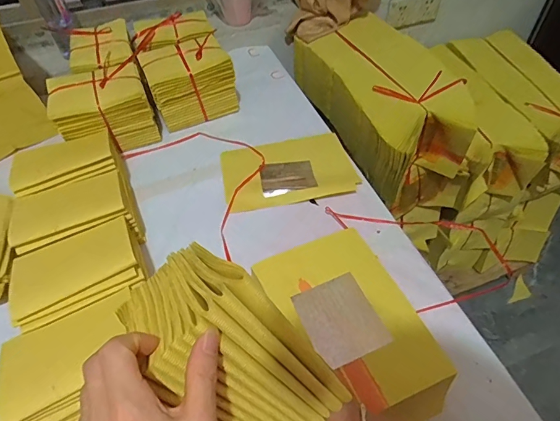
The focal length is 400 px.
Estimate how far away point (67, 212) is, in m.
0.60
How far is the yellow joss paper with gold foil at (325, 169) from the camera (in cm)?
74.7
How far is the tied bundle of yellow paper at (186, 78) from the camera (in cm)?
85.7
